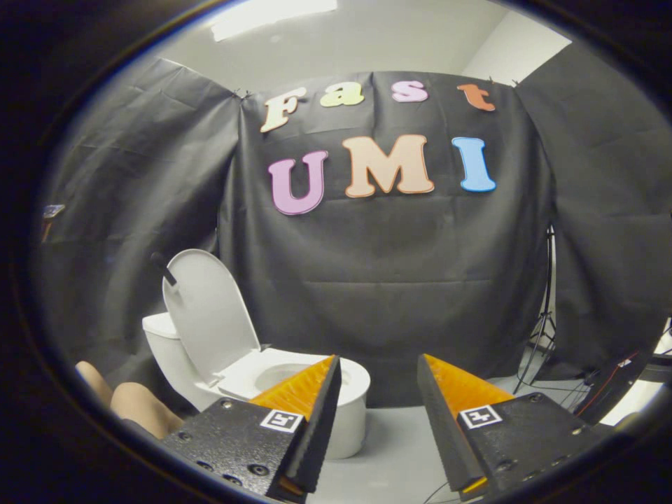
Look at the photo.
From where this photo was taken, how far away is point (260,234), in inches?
38.3
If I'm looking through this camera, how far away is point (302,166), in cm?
95.3
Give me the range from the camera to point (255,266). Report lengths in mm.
972
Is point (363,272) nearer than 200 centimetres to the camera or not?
yes
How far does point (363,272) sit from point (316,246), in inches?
8.8
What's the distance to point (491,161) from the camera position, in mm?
738
